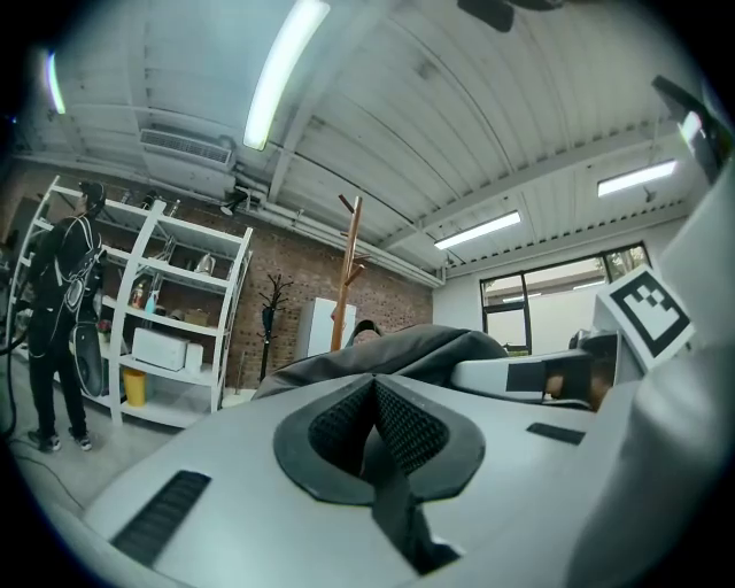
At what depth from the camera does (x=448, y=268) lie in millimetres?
3758

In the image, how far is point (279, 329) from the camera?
6.527 ft

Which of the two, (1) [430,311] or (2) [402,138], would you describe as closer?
(2) [402,138]

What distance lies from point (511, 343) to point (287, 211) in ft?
13.885

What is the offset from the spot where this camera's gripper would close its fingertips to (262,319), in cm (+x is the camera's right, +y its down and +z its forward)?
(-120.7, 24.6, 160.9)

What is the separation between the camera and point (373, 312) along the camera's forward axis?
2919mm

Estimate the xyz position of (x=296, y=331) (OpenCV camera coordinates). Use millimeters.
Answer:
(-960, 501, 2115)

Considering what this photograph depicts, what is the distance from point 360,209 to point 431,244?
8.445 ft

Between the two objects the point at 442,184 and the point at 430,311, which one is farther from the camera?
the point at 430,311

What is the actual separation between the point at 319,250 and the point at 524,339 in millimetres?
3886

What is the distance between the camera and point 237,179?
1.475 meters

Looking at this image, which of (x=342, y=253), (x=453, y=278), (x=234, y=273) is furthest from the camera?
(x=453, y=278)

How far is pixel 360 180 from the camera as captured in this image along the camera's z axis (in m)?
1.802

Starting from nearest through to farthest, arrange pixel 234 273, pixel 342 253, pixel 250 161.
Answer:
1. pixel 234 273
2. pixel 250 161
3. pixel 342 253

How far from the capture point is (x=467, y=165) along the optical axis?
1412 mm

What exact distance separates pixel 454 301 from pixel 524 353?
69.91 inches

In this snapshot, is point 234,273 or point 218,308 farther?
point 218,308

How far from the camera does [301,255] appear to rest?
2311 mm

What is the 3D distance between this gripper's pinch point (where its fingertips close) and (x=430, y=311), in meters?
4.088

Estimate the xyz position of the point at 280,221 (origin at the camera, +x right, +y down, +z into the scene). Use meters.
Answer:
(-1.147, -0.915, 1.966)

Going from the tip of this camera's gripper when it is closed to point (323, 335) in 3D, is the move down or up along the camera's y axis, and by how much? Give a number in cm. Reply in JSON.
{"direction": "down", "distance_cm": 39.0}

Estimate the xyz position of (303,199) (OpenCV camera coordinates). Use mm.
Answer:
(-920, -1283, 2115)

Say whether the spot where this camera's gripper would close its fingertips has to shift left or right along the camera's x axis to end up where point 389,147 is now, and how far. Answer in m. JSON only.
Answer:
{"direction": "right", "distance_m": 0.173}

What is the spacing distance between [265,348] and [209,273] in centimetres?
95.2

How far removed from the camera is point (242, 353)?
1.667 meters

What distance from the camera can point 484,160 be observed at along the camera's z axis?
1.297m

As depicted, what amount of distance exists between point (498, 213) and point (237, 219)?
3500 millimetres
